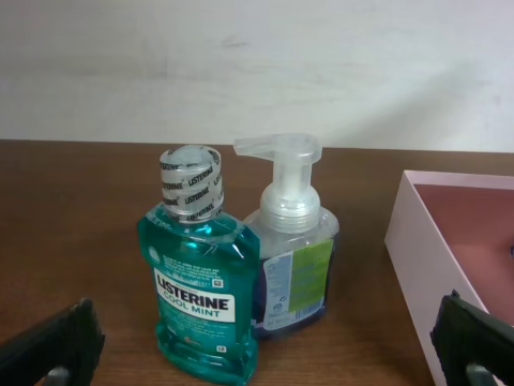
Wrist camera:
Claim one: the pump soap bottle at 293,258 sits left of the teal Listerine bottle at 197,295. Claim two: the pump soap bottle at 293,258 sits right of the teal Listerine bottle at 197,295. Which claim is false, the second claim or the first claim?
the first claim
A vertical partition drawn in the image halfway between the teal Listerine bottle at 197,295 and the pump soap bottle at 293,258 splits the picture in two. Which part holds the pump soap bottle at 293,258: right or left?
right
